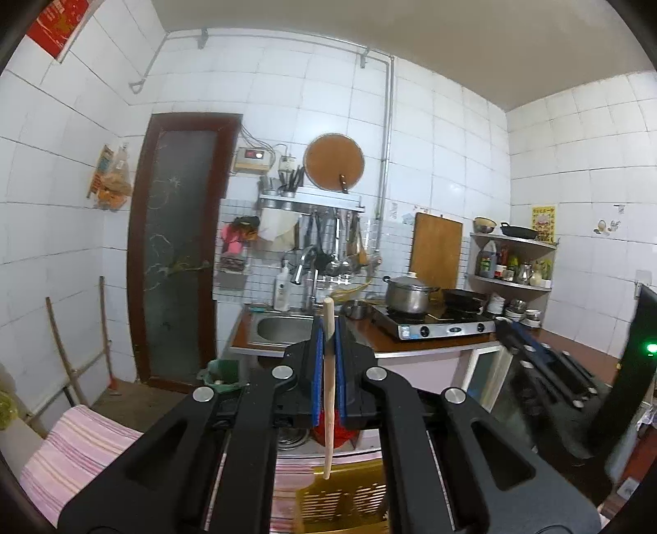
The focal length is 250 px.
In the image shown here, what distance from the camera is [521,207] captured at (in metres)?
1.709

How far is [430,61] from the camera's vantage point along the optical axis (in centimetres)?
139.8

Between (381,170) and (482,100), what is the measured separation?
4.701 feet

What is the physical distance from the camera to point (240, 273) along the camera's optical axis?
4.023 feet

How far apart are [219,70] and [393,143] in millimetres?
1287

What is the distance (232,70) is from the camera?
1230 millimetres

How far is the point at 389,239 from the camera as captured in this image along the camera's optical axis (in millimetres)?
1576

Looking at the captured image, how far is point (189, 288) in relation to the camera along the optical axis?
4.486 feet

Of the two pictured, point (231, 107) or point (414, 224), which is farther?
point (414, 224)

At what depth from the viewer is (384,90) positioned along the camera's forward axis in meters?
1.472

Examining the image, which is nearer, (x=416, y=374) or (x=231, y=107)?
(x=416, y=374)

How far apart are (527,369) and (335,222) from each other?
1357 millimetres

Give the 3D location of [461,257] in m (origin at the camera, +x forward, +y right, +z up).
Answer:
(1.739, 1.010, 0.033)

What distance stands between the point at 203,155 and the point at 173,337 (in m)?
1.158

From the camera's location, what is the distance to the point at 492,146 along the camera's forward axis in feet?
5.692

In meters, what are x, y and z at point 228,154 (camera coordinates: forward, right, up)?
(1.313, -0.589, 0.630)

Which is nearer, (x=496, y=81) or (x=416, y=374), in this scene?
(x=416, y=374)
